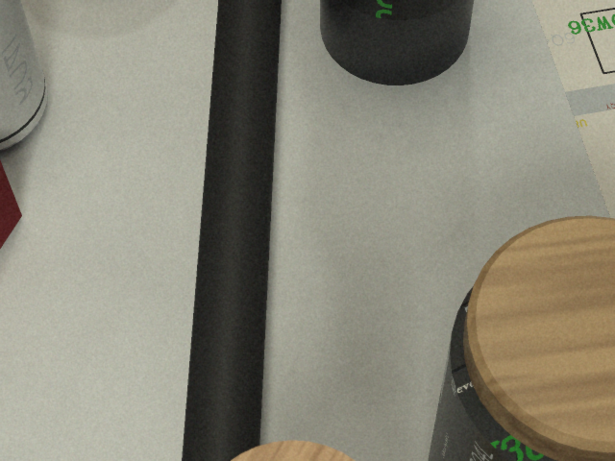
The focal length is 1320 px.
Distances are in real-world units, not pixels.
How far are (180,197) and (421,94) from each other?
10.3 cm

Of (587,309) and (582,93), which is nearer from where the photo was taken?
(587,309)

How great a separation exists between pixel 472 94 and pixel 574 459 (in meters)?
0.220

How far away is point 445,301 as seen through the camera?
0.466m

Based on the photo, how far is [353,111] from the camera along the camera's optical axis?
0.508 m

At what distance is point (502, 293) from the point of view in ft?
1.089

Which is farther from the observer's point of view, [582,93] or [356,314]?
[582,93]

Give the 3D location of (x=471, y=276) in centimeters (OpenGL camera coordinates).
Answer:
(5.9, -1.6, -47.1)

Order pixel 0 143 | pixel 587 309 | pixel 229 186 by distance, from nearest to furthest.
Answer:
1. pixel 587 309
2. pixel 229 186
3. pixel 0 143

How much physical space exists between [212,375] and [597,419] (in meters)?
0.149

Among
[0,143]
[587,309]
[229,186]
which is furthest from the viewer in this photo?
[0,143]

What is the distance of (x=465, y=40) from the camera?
518 mm

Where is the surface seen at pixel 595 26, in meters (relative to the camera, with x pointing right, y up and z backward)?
(0.115, 0.082, -0.527)

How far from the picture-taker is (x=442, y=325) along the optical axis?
461mm

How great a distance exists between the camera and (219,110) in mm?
481

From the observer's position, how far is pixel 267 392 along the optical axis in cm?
45.0

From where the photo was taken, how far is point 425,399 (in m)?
0.448

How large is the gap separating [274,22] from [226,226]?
0.095 metres

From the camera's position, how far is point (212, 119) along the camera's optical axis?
1.583ft

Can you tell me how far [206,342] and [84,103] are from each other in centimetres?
12.8

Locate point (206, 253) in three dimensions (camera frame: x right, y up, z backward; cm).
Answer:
(-3.5, -0.8, -45.2)

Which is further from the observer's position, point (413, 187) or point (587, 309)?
point (413, 187)
